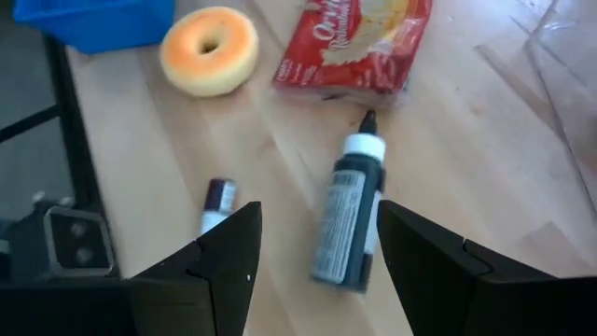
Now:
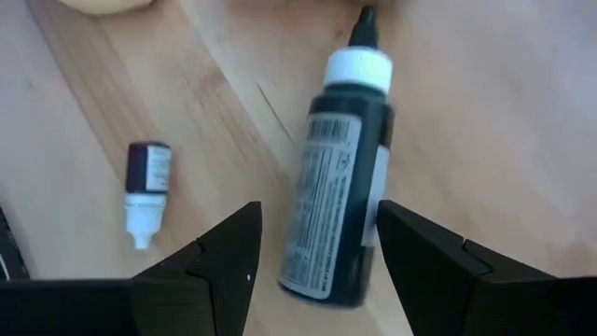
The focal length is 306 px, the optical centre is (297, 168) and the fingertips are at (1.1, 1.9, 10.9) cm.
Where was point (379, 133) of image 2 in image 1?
[376, 183]
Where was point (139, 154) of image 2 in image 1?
[217, 185]
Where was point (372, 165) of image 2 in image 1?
[371, 201]
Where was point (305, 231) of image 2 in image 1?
[329, 239]
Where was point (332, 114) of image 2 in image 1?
[348, 170]
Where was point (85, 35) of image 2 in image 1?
[184, 108]
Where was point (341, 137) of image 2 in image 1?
[353, 183]
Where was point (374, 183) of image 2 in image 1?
[372, 212]
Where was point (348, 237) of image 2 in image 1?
[356, 244]
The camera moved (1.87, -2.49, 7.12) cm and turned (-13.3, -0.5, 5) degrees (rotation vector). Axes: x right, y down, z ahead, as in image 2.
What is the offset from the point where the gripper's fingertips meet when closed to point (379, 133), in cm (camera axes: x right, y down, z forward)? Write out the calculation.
Same point in image 1: (376, 183)
Lens distortion: small
With the camera's turn undone = (376, 183) rotated by (13.3, 0.5, -5) degrees = (378, 104)
Disparity in y = 104 - 133 = -29 px
Pixels from centre = 104 - 168 = -64 px
Depth = (focal length * move down - pixels from centre * move ahead) / disparity = (306 * (-2.49) - (-64) * 7.12) / (-29) = (-761.94 - (-455.68)) / (-29) = -306.26 / (-29) = 10.6 cm
Right of the camera = (x - centre x) * depth / focal length = (379 - 297) * 10.6 / 306 = 2.8 cm
Down from the camera = (y - centre y) * depth / focal length = (133 - 168) * 10.6 / 306 = -1.2 cm
Offset = (right, down, depth) - fingertips = (2.8, -1.2, 10.6) - (1.1, 1.9, 10.9) = (1.7, -3.1, -0.3) cm
Is that point where the fingertips would close? no
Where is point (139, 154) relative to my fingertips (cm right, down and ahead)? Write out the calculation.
Same point in image 1: (217, 185)
Lens distortion: small
With the camera's turn undone = (217, 185) rotated by (13.3, 0.5, -5) degrees = (218, 120)
Disparity in x = 218 - 139 = 79 px
Pixels from centre = 218 - 297 = -79 px
Depth = (focal length * move right - pixels from centre * move ahead) / disparity = (306 * 1.87 - (-79) * 7.12) / 79 = (572.22 - (-562.48)) / 79 = 1134.7 / 79 = 14.4 cm
Right of the camera = (x - centre x) * depth / focal length = (139 - 297) * 14.4 / 306 = -7.4 cm
Down from the camera = (y - centre y) * depth / focal length = (154 - 168) * 14.4 / 306 = -0.7 cm
Offset = (right, down, depth) - fingertips = (-7.4, -0.7, 14.4) - (1.1, 1.9, 10.9) = (-8.5, -2.6, 3.5) cm
Is that point where the fingertips would close? no
